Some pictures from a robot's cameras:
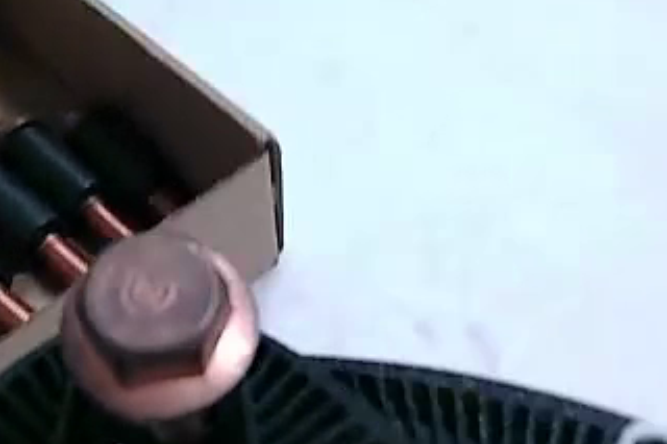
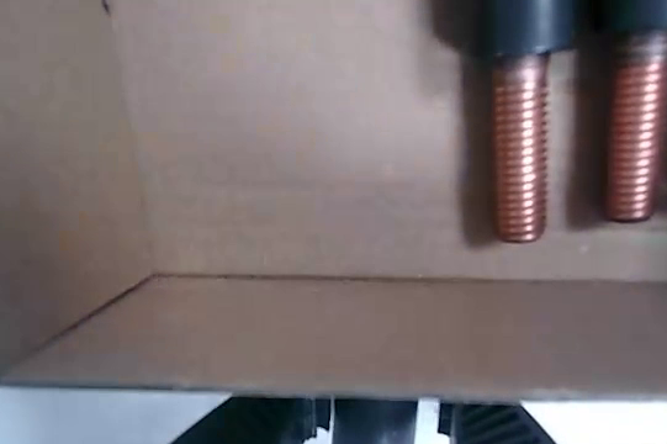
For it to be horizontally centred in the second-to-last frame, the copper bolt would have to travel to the right.
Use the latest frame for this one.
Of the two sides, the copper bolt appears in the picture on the right.
